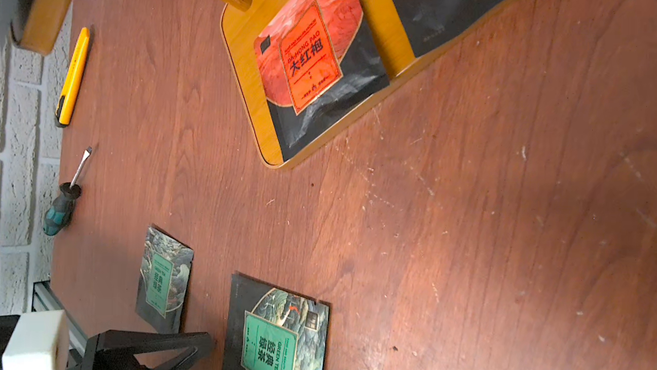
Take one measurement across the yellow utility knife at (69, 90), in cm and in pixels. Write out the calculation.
Real size ≈ 14.7 cm
Edges: (60, 127), (86, 28)
Size in pixels = sqrt((86 - 60)^2 + (127 - 28)^2) = 102 px
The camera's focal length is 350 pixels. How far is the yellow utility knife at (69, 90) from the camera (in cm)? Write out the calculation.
Distance from the camera = focal length * real size / size in pixels = 350 * 14.7 / 102 = 50.4 cm
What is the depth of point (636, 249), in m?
0.124
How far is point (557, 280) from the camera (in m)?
0.139
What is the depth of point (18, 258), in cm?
61.6
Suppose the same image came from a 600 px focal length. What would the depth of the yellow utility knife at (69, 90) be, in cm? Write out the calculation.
Distance from the camera = focal length * real size / size in pixels = 600 * 14.7 / 102 = 86.5 cm
